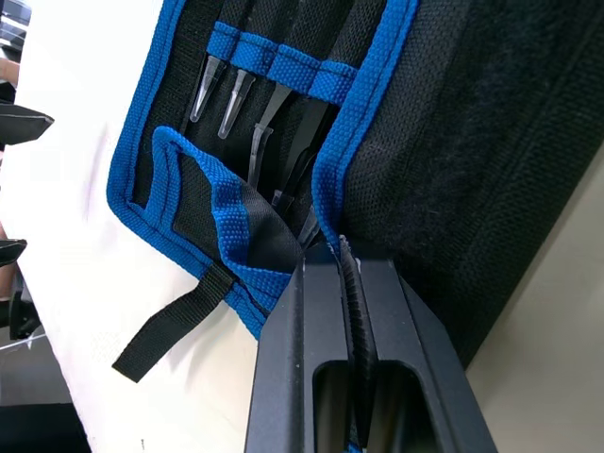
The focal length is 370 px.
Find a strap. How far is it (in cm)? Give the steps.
Location: (164, 329)
Edges: (161, 310), (184, 335)
Apparent span = sqrt((184 - 161)**2 + (335 - 310)**2) = 34 px
Actual span ~ 1.4 cm
Distance from the camera = focal length * actual span / apparent span = 370 * 1.4 / 34 = 15.2 cm
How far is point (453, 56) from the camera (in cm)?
8.1
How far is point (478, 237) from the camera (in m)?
0.082
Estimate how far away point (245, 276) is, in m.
0.107
